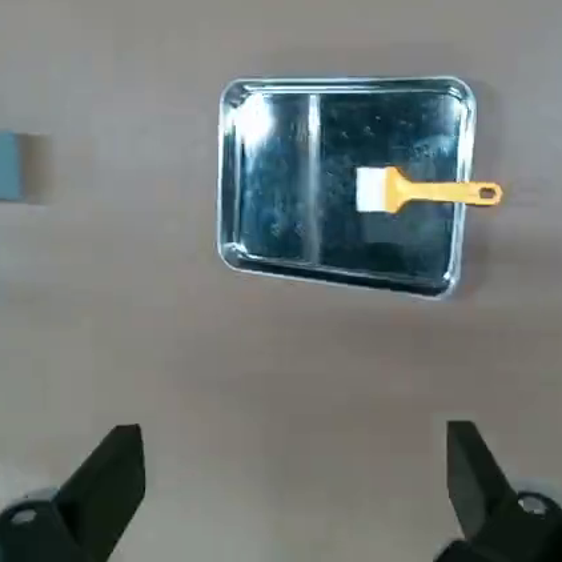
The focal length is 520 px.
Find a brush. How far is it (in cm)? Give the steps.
Location: (384, 189)
Endpoints: (356, 189), (501, 189)
Apparent size = 501 - 356 = 145 px
True size ~ 14.3 cm
Distance from the camera = focal length * true size / apparent size = 520 * 14.3 / 145 = 51.3 cm
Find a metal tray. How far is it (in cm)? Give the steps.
Location: (297, 136)
Endpoints: (344, 284), (347, 79)
Apparent size = sqrt((347 - 344)**2 + (284 - 79)**2) = 205 px
True size ~ 20.6 cm
Distance from the camera = focal length * true size / apparent size = 520 * 20.6 / 205 = 52.3 cm
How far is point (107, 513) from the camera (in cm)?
11.6
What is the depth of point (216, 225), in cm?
59.6
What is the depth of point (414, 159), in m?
0.496
